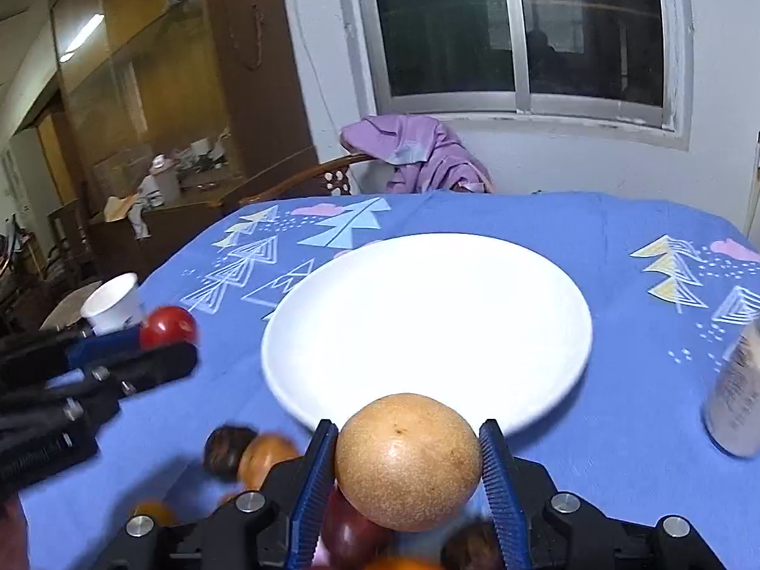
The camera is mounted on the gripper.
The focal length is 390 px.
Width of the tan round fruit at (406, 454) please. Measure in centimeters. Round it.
4cm

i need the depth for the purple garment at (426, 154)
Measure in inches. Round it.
39in

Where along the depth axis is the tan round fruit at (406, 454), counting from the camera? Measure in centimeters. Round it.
10cm

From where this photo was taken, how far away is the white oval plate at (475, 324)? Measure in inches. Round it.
13in

